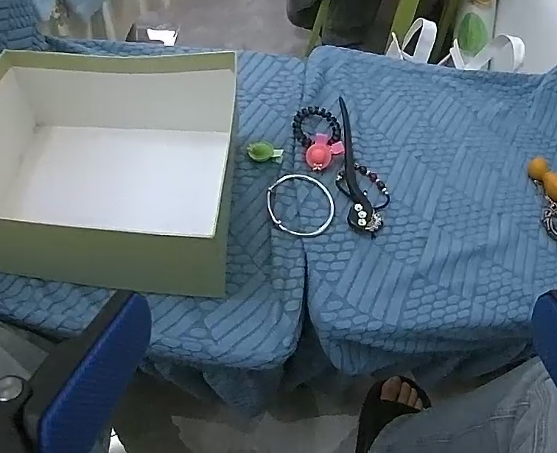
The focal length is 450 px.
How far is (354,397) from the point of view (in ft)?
2.425

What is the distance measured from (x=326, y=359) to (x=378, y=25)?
2.868ft

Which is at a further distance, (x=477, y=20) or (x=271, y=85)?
(x=477, y=20)

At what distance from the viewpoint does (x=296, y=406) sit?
72.6 centimetres

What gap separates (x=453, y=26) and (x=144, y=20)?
0.824 m

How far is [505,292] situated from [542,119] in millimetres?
273

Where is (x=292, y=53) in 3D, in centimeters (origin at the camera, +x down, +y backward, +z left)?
(-44.1, -110.4, -2.9)

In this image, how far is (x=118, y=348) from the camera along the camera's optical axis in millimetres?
99

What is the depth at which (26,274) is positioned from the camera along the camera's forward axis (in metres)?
0.347

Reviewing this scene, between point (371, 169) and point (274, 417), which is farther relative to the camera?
point (274, 417)

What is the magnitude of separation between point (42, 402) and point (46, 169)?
1.306 feet

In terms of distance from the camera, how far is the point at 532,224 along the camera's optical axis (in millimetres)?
436

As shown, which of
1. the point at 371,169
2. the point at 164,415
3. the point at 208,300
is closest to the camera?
the point at 208,300

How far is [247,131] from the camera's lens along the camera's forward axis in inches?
17.93

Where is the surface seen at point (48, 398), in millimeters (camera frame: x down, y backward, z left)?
(34, -75, 44)

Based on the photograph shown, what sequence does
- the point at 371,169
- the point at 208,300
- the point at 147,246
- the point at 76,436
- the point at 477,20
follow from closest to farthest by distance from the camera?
the point at 76,436 → the point at 147,246 → the point at 208,300 → the point at 371,169 → the point at 477,20

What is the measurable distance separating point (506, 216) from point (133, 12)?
888 mm

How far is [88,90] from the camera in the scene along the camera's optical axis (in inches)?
15.33

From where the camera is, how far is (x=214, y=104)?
1.345ft

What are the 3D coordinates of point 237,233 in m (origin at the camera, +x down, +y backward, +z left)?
(0.006, -0.398, 0.036)

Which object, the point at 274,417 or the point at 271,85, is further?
the point at 274,417

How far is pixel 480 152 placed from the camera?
482mm

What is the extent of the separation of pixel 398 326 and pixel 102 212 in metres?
0.280
